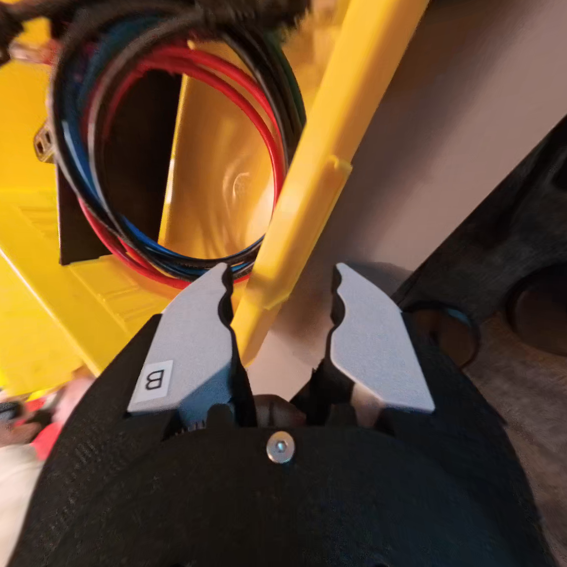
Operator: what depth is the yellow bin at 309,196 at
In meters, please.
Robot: 0.097 meters
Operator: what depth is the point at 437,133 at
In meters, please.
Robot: 0.113 meters
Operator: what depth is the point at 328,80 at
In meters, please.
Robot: 0.083 meters
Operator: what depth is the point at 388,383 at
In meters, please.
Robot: 0.066 meters
